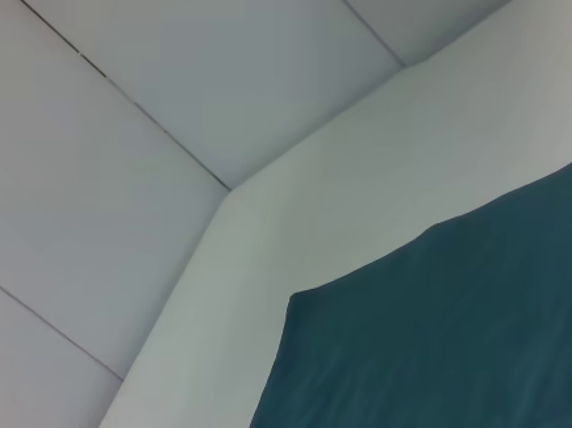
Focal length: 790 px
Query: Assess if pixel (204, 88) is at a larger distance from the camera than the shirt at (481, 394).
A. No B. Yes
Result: B
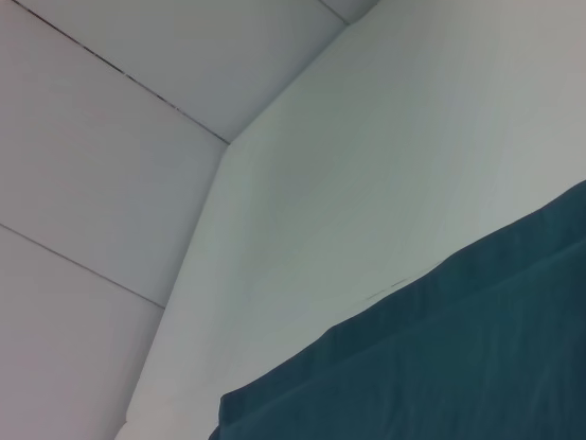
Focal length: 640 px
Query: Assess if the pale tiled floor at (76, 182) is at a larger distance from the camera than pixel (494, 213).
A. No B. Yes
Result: B
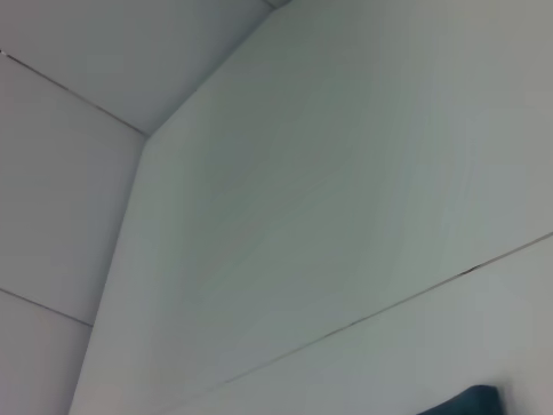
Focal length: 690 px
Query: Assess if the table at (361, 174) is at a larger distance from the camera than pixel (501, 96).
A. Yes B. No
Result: A
